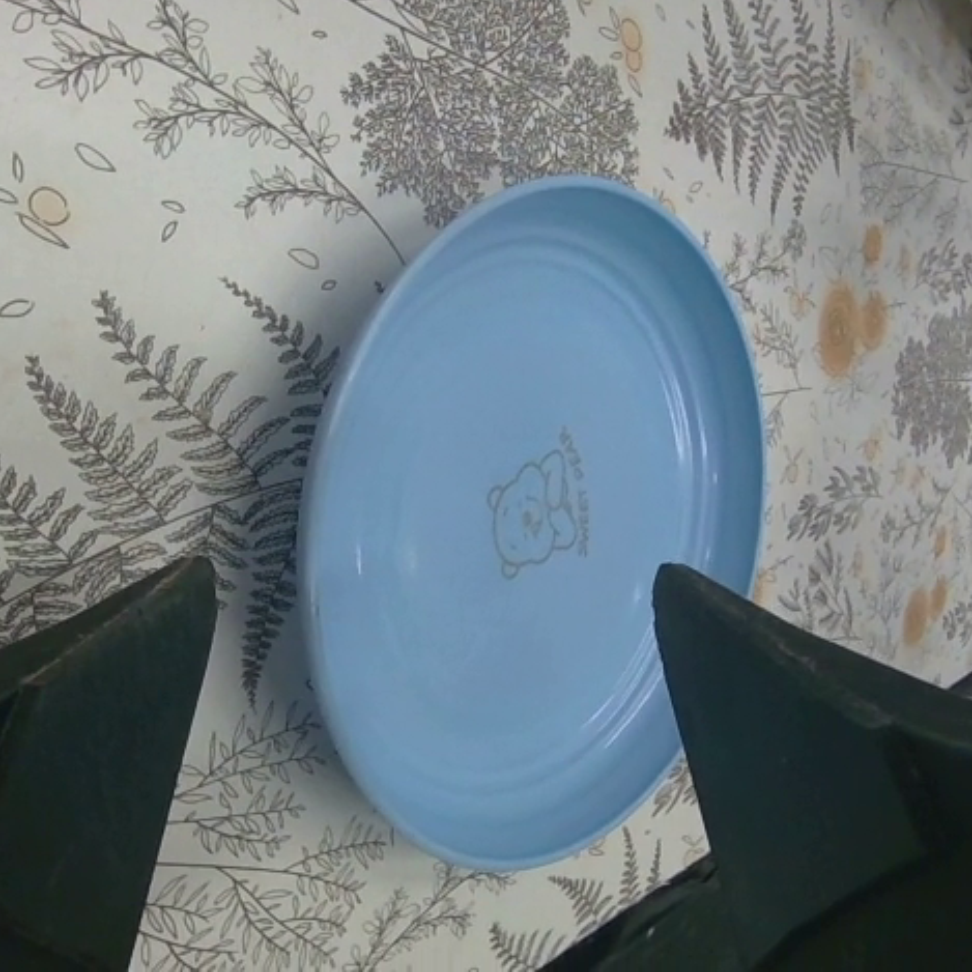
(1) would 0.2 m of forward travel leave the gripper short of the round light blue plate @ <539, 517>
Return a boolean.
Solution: false
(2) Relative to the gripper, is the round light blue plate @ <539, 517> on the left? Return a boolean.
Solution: false
